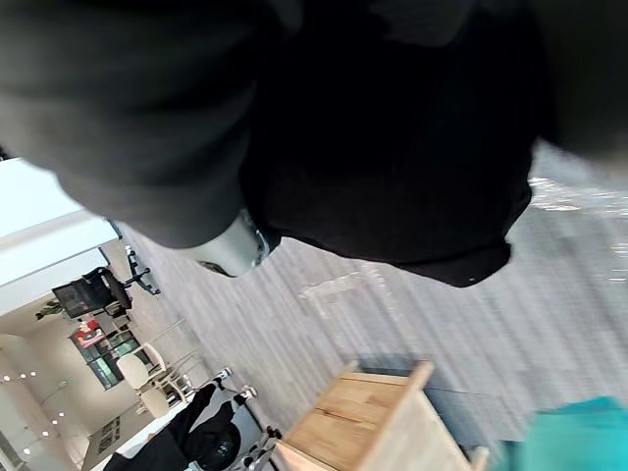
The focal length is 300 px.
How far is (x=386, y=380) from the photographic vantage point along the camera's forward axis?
1021 mm

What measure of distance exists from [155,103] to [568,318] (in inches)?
34.04

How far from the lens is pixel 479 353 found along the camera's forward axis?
32.64 inches

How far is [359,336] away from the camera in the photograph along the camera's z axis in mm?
1145

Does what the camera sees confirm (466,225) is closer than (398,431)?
Yes

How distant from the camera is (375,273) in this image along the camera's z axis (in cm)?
97.2

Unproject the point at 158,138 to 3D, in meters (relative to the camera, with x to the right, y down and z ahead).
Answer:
(-0.041, -0.030, 0.083)

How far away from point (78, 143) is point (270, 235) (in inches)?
3.80

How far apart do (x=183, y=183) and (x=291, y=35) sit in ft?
0.219

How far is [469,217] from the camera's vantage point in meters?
0.127

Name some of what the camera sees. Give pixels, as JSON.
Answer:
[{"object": "black cloth", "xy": [392, 147]}]

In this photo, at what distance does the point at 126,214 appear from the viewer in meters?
0.105

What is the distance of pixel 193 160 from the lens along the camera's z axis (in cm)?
9.6

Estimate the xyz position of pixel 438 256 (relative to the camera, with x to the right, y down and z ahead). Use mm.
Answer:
(61, 4, 137)

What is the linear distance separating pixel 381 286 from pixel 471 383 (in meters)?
0.380

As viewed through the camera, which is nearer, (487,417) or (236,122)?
(236,122)

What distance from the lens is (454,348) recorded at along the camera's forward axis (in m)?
0.875

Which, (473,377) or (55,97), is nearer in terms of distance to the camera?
(55,97)
